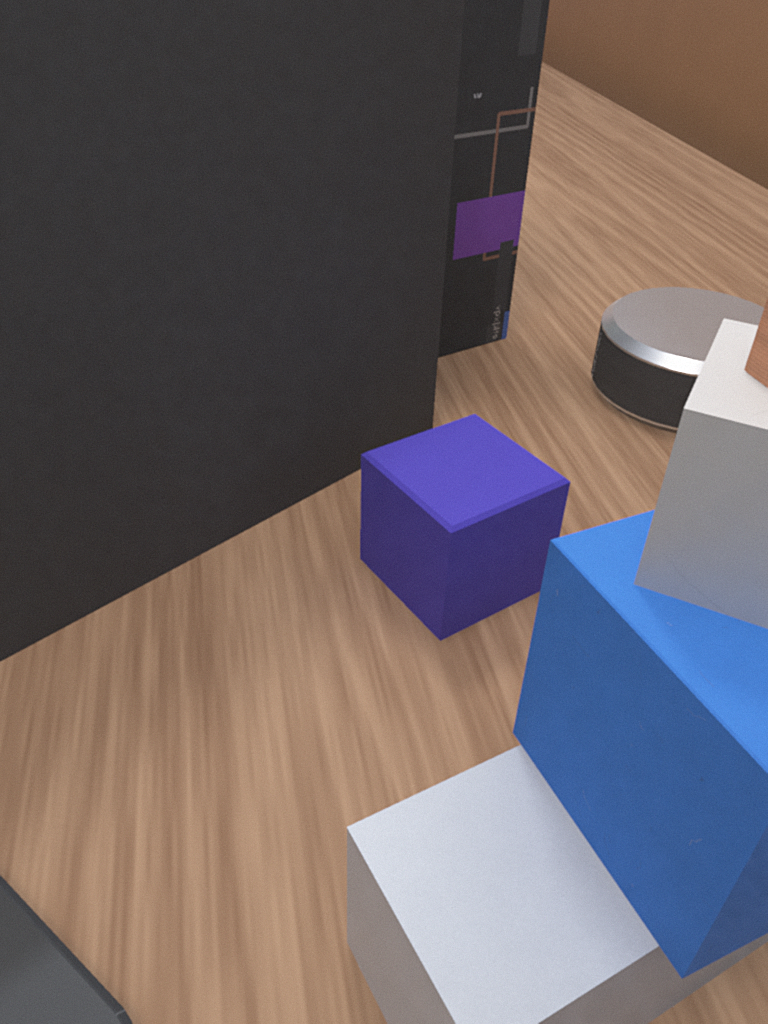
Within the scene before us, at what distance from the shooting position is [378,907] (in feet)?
0.512

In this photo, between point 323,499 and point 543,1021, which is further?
point 323,499

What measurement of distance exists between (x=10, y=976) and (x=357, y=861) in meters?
0.079

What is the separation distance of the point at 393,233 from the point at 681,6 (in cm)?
69.4

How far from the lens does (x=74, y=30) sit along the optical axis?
18.5 cm

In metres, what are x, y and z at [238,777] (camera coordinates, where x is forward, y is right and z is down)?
(0.221, -0.038, 0.070)

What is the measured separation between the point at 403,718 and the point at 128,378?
12.4 centimetres

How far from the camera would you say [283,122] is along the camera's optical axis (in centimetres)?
23.4

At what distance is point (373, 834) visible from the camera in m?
0.159

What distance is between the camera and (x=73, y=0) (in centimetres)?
18.2

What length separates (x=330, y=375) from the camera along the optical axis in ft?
0.972

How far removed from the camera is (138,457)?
252 millimetres

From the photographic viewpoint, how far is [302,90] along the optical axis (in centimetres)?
23.4

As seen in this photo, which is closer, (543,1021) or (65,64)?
(543,1021)

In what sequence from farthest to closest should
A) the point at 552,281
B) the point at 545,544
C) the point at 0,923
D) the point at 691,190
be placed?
the point at 691,190, the point at 552,281, the point at 545,544, the point at 0,923

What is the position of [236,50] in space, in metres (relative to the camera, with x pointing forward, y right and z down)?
(0.214, -0.038, -0.118)

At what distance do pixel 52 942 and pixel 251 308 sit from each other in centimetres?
17.6
